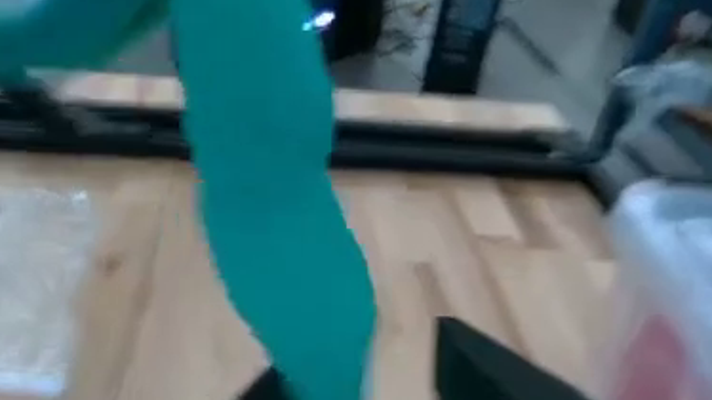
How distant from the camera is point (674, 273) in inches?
10.42

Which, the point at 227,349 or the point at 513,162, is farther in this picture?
the point at 513,162

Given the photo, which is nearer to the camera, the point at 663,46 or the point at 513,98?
the point at 663,46

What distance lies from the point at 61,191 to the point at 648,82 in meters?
1.66

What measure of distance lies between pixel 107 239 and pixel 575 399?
1.468 ft

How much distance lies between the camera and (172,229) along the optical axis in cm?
48.5

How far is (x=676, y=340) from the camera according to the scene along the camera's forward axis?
0.27 meters

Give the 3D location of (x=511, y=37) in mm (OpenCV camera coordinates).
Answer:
(881, -924, 3629)

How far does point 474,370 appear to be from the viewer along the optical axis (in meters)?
0.08

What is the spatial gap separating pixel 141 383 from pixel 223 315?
7.7 cm

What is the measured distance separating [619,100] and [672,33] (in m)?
0.25

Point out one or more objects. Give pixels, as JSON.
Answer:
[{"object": "hanging strip", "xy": [275, 195]}]

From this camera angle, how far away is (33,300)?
397 mm

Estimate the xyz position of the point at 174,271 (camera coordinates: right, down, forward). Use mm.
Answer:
(-134, 53, 443)

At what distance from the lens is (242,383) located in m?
0.37

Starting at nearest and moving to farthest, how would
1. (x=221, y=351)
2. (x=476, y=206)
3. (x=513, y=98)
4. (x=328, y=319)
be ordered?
(x=328, y=319)
(x=221, y=351)
(x=476, y=206)
(x=513, y=98)

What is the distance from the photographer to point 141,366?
365mm

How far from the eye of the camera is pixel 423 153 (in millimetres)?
623
